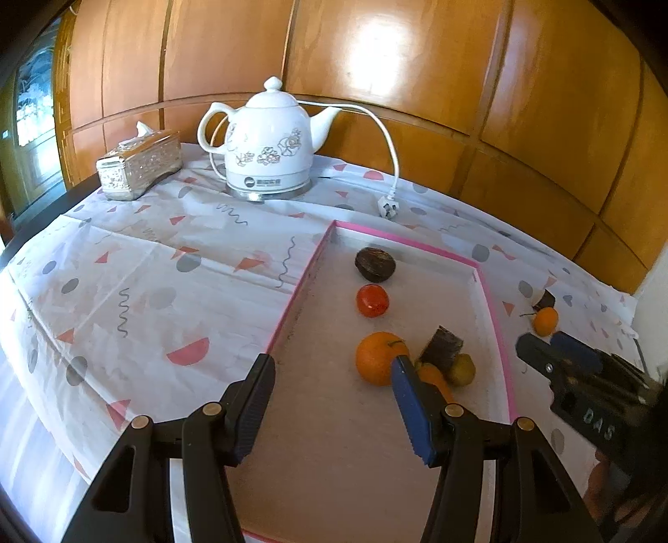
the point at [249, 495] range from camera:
113 mm
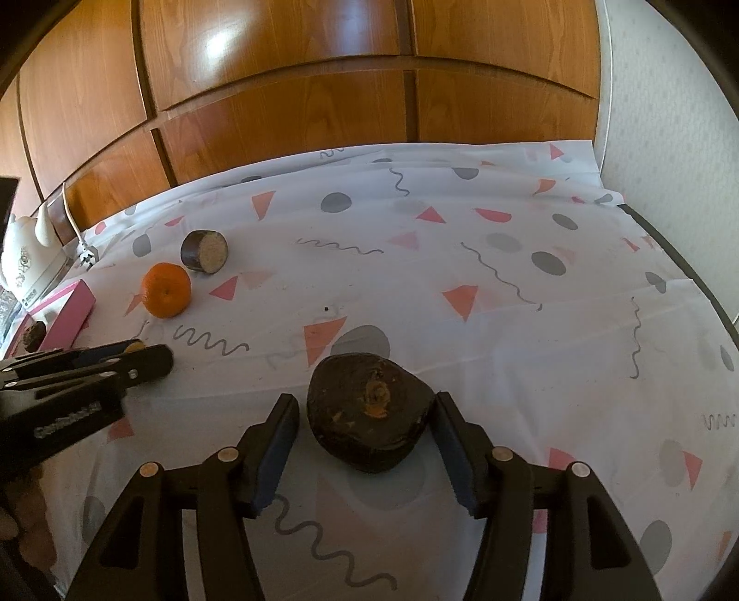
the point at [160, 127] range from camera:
275 mm
